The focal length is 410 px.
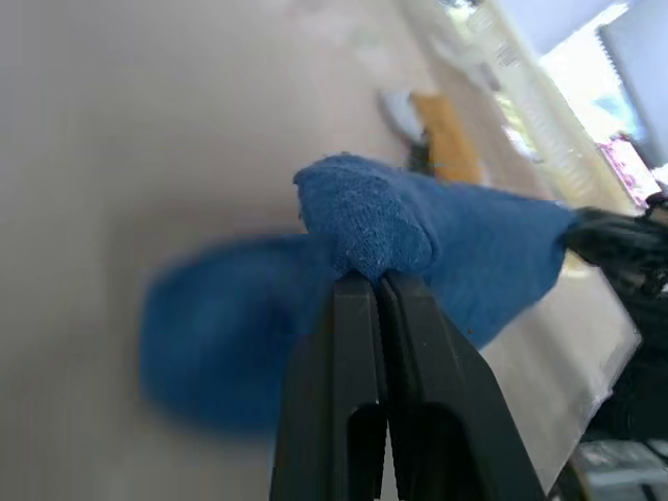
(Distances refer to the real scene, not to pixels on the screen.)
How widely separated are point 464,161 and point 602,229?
162 millimetres

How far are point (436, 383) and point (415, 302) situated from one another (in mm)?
18

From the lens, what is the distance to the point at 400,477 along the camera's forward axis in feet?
0.220

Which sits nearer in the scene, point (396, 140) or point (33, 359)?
point (33, 359)

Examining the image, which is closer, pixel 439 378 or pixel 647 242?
pixel 439 378

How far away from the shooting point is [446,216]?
14.2 centimetres

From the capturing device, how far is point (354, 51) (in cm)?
38.4

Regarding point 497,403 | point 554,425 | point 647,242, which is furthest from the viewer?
point 554,425

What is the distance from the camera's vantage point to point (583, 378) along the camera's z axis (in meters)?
0.383

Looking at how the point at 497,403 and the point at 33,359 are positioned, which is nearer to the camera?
the point at 497,403

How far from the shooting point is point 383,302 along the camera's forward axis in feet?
0.270

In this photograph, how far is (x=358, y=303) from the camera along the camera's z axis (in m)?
0.076

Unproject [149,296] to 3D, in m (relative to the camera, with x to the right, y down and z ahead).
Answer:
(-0.061, 0.015, 0.134)

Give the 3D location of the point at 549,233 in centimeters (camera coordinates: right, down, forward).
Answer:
(10.9, -0.9, 20.7)

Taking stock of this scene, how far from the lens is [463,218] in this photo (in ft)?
0.501

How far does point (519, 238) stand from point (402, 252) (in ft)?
0.355

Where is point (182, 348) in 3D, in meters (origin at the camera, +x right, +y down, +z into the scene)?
(-0.046, 0.029, 0.124)

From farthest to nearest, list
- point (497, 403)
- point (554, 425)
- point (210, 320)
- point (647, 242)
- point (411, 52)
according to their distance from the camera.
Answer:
point (411, 52) → point (554, 425) → point (647, 242) → point (210, 320) → point (497, 403)

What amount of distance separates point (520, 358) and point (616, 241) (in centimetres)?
12.7

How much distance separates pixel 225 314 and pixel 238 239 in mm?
49

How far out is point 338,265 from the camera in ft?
0.311

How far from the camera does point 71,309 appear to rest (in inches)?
4.54

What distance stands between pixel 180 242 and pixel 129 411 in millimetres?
62
